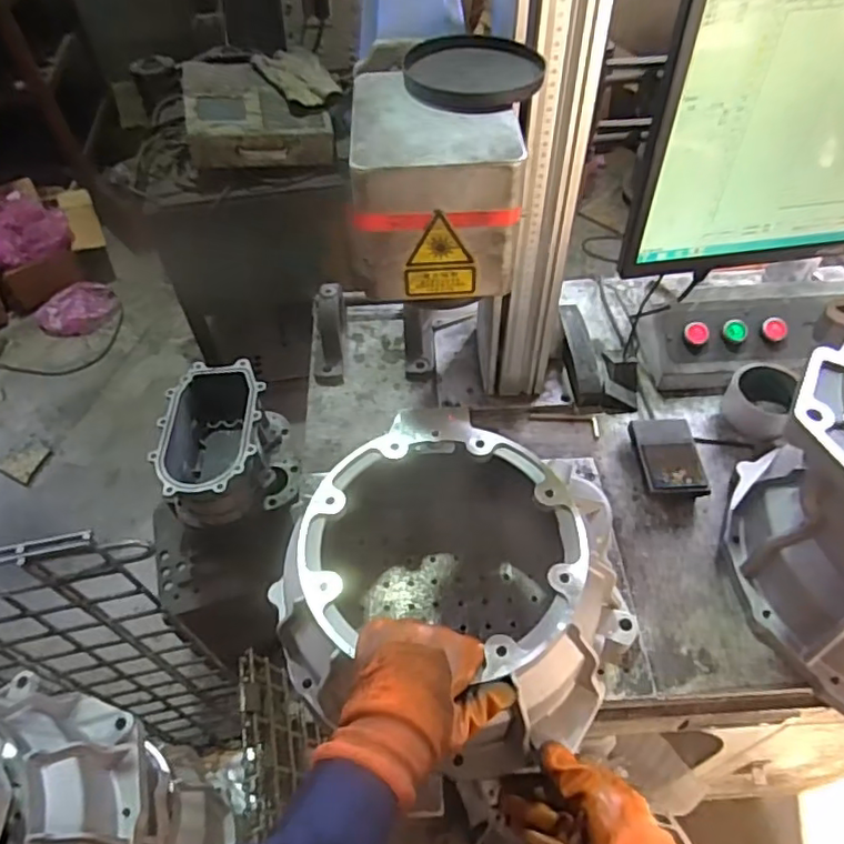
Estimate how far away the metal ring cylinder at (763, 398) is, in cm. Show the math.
Edges: (769, 363), (748, 439)
Real size ≈ 9.6 cm
Size in pixels = √((769 − 748)² + (439 − 363)²) = 79 px
Focal length ≈ 640 px
Depth = focal length × real size ÷ size in pixels = 640 × 9.6 ÷ 79 = 77.8 cm
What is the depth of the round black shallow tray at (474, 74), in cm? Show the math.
Edges: (402, 70), (545, 70)
Real size ≈ 9.1 cm
Size in pixels = 545 − 402 = 143 px
Depth = focal length × real size ÷ size in pixels = 640 × 9.1 ÷ 143 = 40.7 cm
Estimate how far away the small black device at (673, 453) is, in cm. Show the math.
Edges: (656, 419), (680, 496)
Real size ≈ 9.3 cm
Size in pixels = √((680 − 656)² + (496 − 419)²) = 81 px
Depth = focal length × real size ÷ size in pixels = 640 × 9.3 ÷ 81 = 73.5 cm
